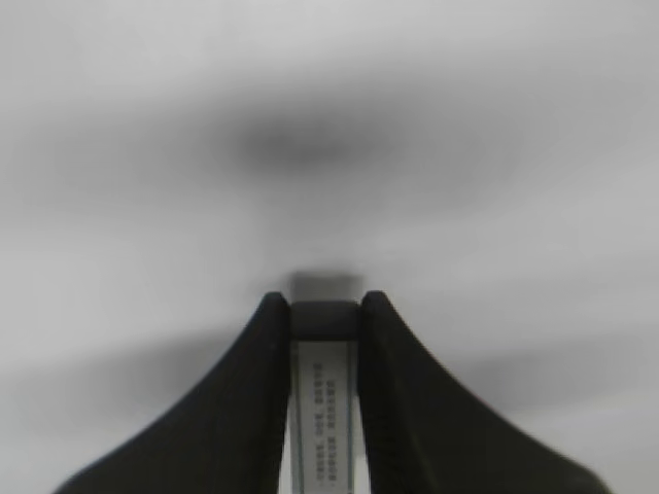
Quick one: how much further out is pixel (49,382) than pixel (624,94)?
[A] 55 mm [B] 6 mm [C] 13 mm [D] 27 mm
Answer:
D
camera to pixel (346,162) distance pls
[A] 32 mm [B] 111 mm [C] 59 mm
Answer:
B
From this vantage point, how far off is pixel (574,159)?
[A] 111 mm [B] 208 mm
Answer:
A
Depth check: which is nearer the camera, pixel (1,199) or pixel (194,399)?
[A] pixel (194,399) [B] pixel (1,199)
Answer:
A
depth of pixel (277,172)
[A] 36 mm [B] 111 mm [C] 64 mm [D] 21 mm
Answer:
B
